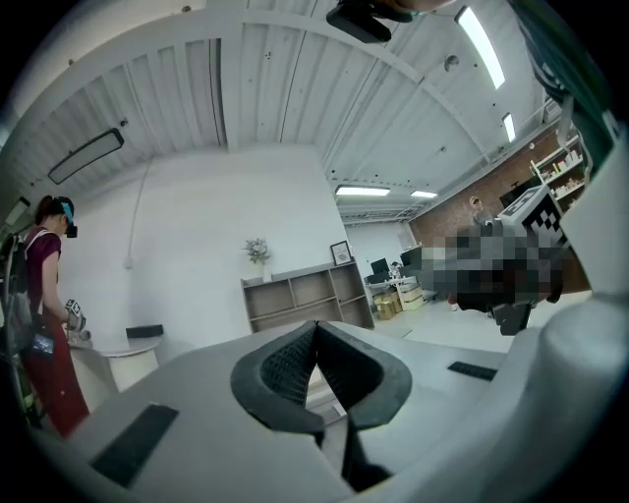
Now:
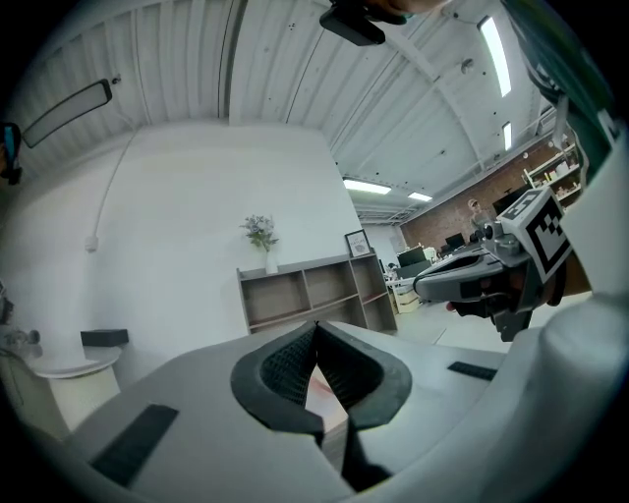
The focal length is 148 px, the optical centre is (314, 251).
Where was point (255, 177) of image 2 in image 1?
[252, 202]
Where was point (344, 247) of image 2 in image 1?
[329, 256]
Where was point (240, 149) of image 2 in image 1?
[239, 177]
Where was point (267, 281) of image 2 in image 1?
[265, 287]
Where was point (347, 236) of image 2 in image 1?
[332, 246]
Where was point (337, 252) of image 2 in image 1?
[323, 261]
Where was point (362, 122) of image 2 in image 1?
[352, 131]
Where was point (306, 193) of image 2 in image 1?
[296, 211]
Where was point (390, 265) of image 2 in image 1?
[394, 264]
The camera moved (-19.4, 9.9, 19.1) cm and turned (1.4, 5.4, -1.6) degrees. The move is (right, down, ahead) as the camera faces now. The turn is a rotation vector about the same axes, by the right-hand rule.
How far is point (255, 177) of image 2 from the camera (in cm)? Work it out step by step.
Same point in image 1: (252, 202)
Lens distortion: too large to triangulate
Depth by eye ≈ 86.7 cm
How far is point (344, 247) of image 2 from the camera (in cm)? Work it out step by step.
Same point in image 1: (329, 256)
Lens distortion: small
Without the rotation = (329, 256) rotated by (-1.4, -5.4, 1.6) degrees = (315, 260)
Disparity in x = 315 - 344 = -29 px
Pixels from centre = 315 - 314 = 1 px
Depth = (focal length × move right - pixels from centre × move ahead) / disparity = (148 × (-19.4) - 1 × 19.1) / (-29) = (-2871.2 - 19.1) / (-29) = -2890.3 / (-29) = 99.7 cm
